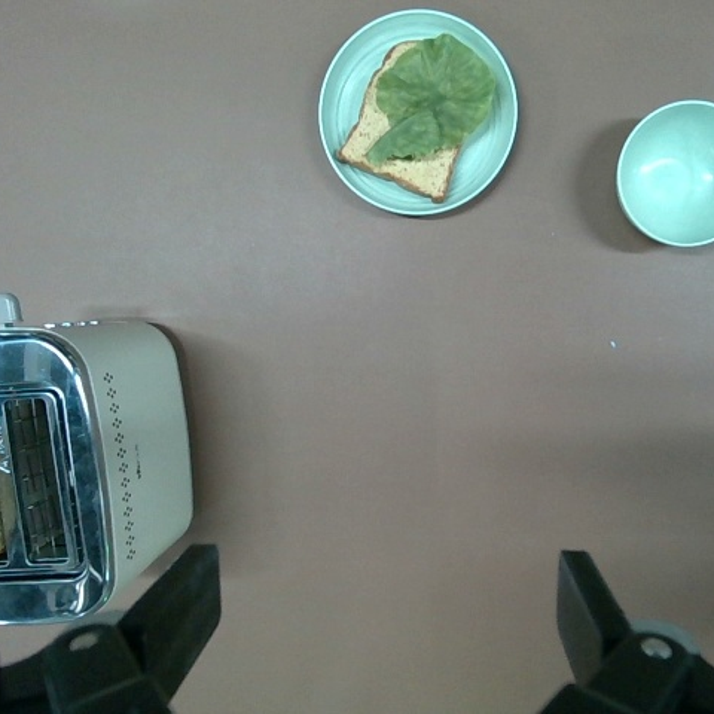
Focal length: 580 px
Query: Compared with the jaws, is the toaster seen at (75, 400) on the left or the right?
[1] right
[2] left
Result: [2] left
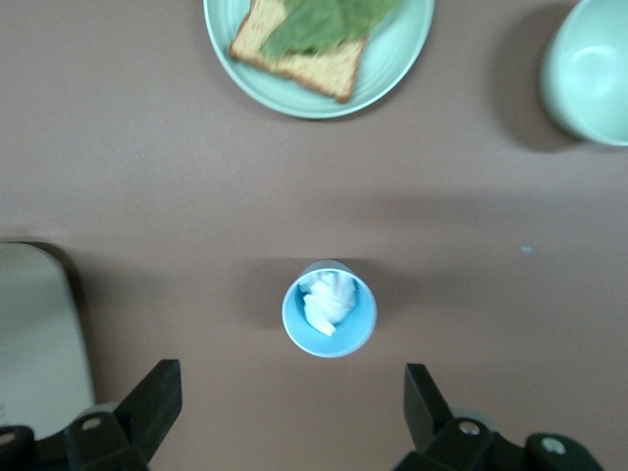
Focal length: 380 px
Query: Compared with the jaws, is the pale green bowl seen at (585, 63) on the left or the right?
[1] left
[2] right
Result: [2] right
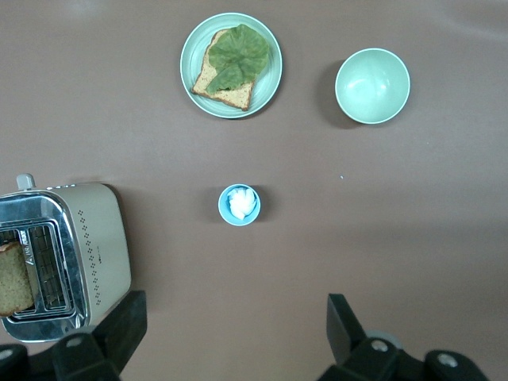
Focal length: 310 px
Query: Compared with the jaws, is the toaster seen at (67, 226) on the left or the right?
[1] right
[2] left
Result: [2] left
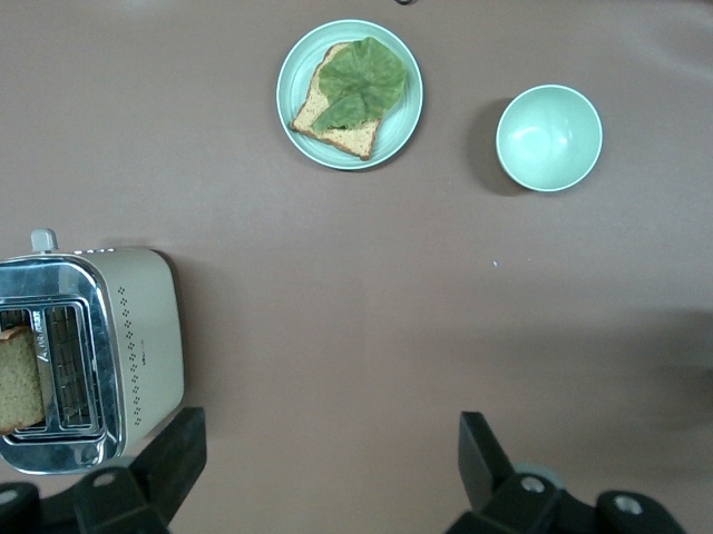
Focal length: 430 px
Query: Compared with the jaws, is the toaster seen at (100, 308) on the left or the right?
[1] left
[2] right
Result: [1] left
